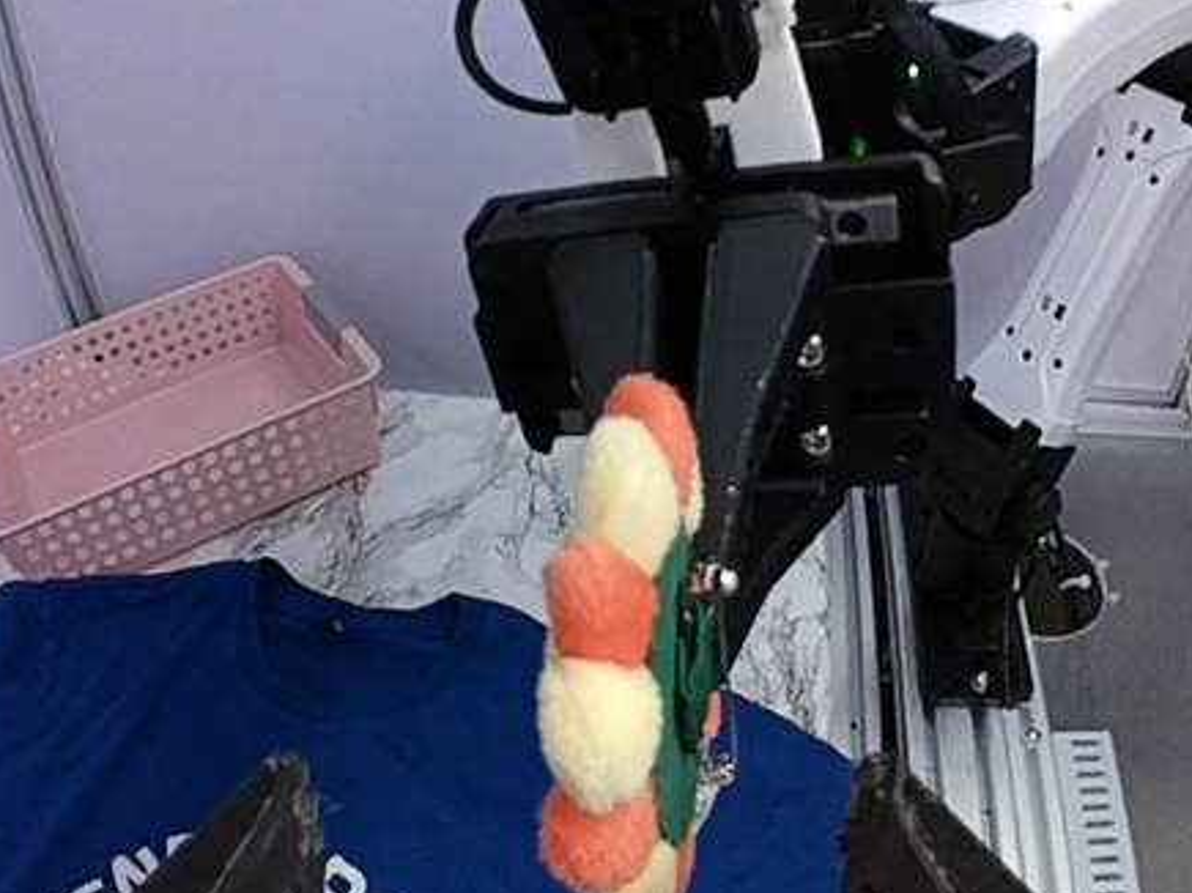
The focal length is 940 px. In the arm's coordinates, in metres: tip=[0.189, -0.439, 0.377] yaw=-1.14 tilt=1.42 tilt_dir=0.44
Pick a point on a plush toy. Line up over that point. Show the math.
Plush toy: pixel (631, 667)
Spot straight below the gripper: (580, 808)
Error right in the picture ≈ 0.006 m
Error up in the picture ≈ 0.007 m
Picture right, in the arm's axes = (cos(yaw), sin(yaw)) = (cos(-1.14), sin(-1.14)) = (0.418, -0.909)
Picture up, in the arm's axes = (-sin(yaw), cos(yaw)) = (0.909, 0.418)
Move = error right × picture right + error up × picture up = 0.006 × (0.418, -0.909) + 0.007 × (0.909, 0.418) = (0.009, -0.003) m
Goal = tip + move = (0.189, -0.439) + (0.009, -0.003) = (0.198, -0.442) m
Distance to move = √(0.009² + (-0.003)²) = 0.009 m
Lined up before the move (within 0.02 m)? 0.009 < 0.02, so yes
